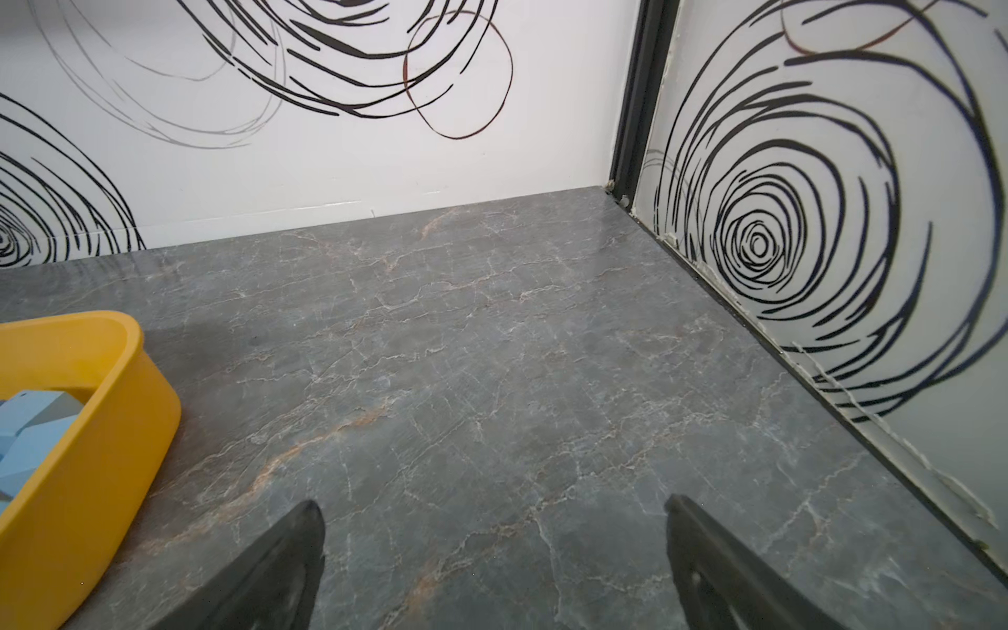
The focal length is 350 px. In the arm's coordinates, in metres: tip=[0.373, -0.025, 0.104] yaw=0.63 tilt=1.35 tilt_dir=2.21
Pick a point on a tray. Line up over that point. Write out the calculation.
Tray: pixel (109, 436)
Spot straight below the gripper: (504, 616)
Error right in the picture ≈ -0.188 m
Error up in the picture ≈ 0.054 m
Picture right, in the arm's axes = (cos(yaw), sin(yaw)) = (cos(0.63), sin(0.63)) = (0.808, 0.589)
Picture up, in the arm's axes = (-sin(yaw), cos(yaw)) = (-0.589, 0.808)
Move = error right × picture right + error up × picture up = -0.188 × (0.808, 0.589) + 0.054 × (-0.589, 0.808) = (-0.184, -0.067) m
Target = tip + move = (0.373, -0.025) + (-0.184, -0.067) = (0.189, -0.092) m
Length of the move = √((-0.184)² + (-0.067)²) = 0.196 m
Lined up before the move (within 0.02 m)? 0.196 ≥ 0.02, so no
